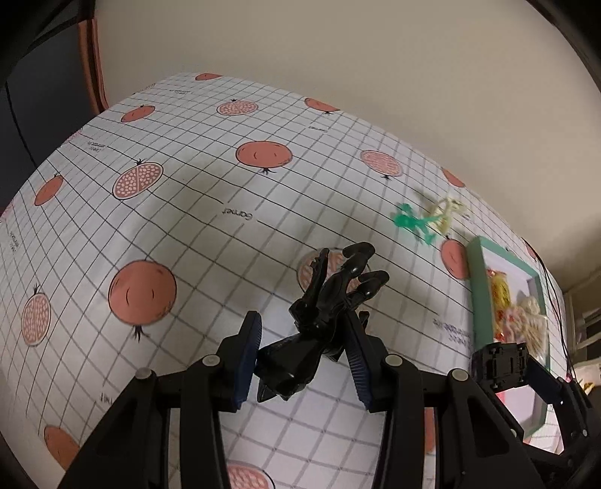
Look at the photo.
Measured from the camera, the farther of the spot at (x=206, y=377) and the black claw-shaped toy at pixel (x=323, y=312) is the black claw-shaped toy at pixel (x=323, y=312).
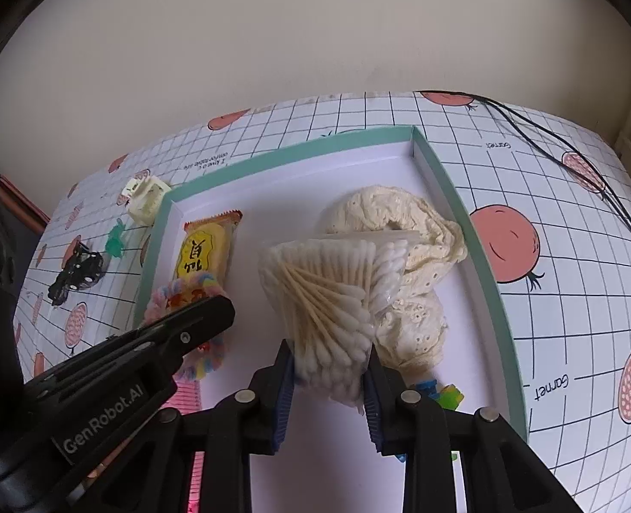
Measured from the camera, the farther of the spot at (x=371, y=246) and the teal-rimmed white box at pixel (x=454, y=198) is the teal-rimmed white box at pixel (x=454, y=198).
